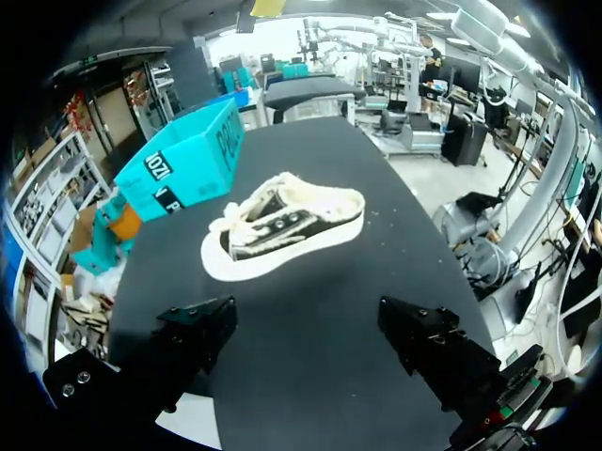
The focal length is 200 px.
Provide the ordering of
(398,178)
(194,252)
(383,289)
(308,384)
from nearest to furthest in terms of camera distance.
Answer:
1. (308,384)
2. (383,289)
3. (194,252)
4. (398,178)

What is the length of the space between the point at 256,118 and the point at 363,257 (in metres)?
1.337

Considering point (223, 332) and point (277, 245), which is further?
point (277, 245)

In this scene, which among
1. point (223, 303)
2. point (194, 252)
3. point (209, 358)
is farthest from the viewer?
point (194, 252)

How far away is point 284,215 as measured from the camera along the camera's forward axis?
224 mm

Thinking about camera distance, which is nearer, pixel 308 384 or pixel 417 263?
pixel 308 384

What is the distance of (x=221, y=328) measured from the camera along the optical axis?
8.0 cm

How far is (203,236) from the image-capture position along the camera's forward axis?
0.351 meters

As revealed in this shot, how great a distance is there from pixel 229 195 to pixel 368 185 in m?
0.303

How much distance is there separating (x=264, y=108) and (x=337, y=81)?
33.58 inches

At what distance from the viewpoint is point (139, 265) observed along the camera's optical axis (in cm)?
32.1

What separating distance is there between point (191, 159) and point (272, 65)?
206.84 inches

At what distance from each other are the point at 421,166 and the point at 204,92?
83.68 inches

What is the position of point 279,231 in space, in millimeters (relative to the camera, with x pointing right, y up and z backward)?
(-32, -1, -240)

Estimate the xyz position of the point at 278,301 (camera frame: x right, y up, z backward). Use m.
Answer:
(-0.037, -0.095, -0.256)

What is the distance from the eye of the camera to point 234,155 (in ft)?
1.642

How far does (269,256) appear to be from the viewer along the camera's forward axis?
270mm

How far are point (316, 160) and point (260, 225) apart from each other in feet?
0.998

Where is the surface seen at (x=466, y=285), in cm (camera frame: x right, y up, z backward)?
(24.5, -8.3, -22.5)

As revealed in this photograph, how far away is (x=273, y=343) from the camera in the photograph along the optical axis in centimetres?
21.9

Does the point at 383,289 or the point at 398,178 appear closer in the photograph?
the point at 383,289

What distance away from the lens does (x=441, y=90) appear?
139.8 centimetres

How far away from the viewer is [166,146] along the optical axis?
1.735 ft
